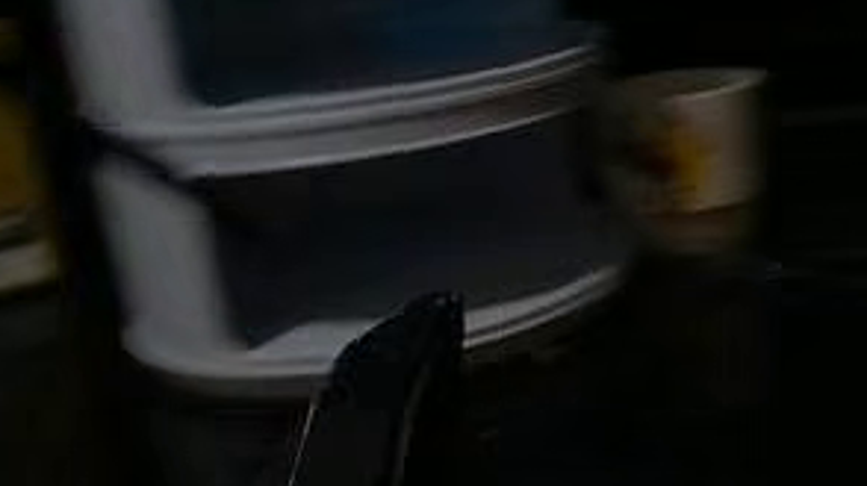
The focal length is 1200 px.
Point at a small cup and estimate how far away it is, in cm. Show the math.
Location: (682, 128)
Edge pixels: (685, 72), (685, 254)
Span in pixels = 254 - 72 = 182 px
Real span ≈ 9.4 cm
Distance = focal length * real span / span in pixels = 1200 * 9.4 / 182 = 62.0 cm
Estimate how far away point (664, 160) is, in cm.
57.9
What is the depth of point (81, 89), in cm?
49.9
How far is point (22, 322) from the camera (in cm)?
62.6
